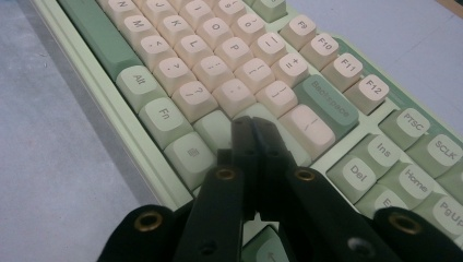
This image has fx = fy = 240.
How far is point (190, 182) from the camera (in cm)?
10.1
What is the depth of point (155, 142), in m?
0.112
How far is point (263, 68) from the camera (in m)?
0.132
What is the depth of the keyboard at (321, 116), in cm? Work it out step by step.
Physical span ≈ 20.8 cm
Endpoints: (86, 85), (457, 135)
Apparent span = √((457 - 86)² + (135 - 85)²) = 374 px
Depth = focal length · physical span / apparent span = 240 · 20.8 / 374 = 13.3 cm
